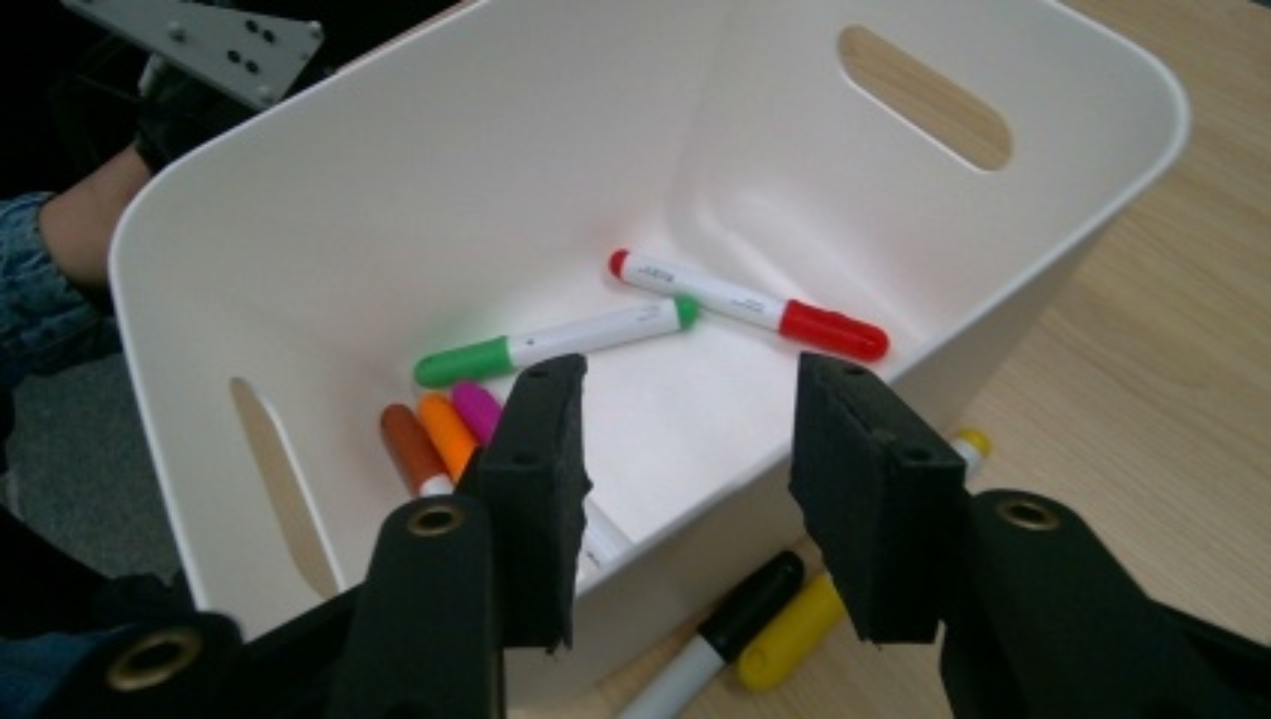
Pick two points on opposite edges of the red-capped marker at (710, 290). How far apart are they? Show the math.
Real span: about 12.9 cm
Opposite edges: (613, 258), (886, 349)
Span in the image = sqrt((886 - 613)^2 + (349 - 258)^2) = 288 px
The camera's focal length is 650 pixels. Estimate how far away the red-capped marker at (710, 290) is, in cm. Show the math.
Depth = focal length * real span / span in the image = 650 * 12.9 / 288 = 29.1 cm
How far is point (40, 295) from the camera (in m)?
0.31
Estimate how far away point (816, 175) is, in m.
0.29
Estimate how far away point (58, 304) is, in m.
0.32
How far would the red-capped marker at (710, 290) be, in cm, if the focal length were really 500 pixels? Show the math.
Depth = focal length * real span / span in the image = 500 * 12.9 / 288 = 22.4 cm
